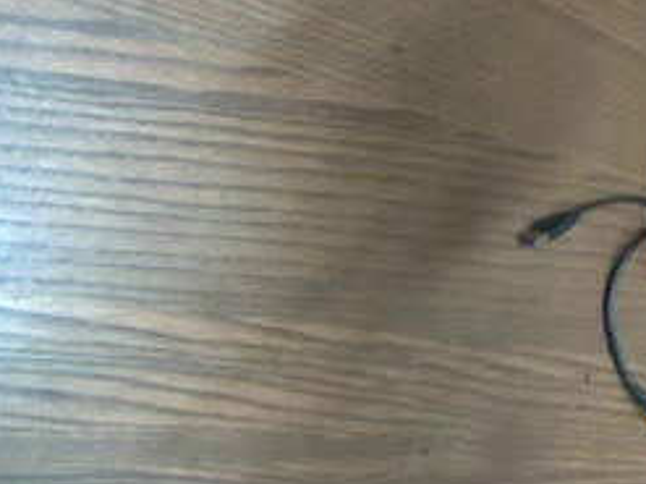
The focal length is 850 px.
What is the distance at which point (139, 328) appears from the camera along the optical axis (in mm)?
375

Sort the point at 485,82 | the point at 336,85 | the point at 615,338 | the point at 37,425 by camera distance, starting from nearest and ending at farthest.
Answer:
the point at 37,425, the point at 336,85, the point at 485,82, the point at 615,338

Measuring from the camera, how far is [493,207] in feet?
1.60

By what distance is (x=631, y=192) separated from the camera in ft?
1.82

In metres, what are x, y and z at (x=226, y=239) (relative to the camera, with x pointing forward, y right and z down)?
(0.401, -0.044, 0.000)

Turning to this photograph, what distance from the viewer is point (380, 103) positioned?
453 mm

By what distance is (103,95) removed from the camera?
1.237 ft

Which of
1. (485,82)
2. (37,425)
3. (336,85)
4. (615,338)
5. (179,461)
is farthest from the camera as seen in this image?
(615,338)

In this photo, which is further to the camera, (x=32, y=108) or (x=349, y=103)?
(x=349, y=103)

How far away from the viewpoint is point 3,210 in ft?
1.15

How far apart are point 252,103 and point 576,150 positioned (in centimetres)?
22.4

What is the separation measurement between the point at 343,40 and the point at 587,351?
0.24 m

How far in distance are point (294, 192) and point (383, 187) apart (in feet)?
0.17

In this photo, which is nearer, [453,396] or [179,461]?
[179,461]

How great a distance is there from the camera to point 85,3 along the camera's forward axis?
0.38m

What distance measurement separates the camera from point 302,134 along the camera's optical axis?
0.43 metres

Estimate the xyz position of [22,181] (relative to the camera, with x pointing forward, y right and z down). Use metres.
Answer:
(0.356, -0.120, -0.023)

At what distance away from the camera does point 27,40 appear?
0.36 m

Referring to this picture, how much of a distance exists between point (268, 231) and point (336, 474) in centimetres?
12.6

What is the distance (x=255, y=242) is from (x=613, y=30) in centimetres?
30.0

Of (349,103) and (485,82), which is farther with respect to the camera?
(485,82)

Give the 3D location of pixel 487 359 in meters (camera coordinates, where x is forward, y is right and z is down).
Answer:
(0.478, 0.095, 0.067)

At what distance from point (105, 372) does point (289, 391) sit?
8.9 centimetres
